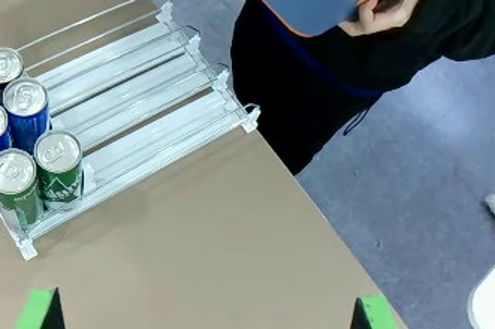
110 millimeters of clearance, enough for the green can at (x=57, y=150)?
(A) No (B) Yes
B
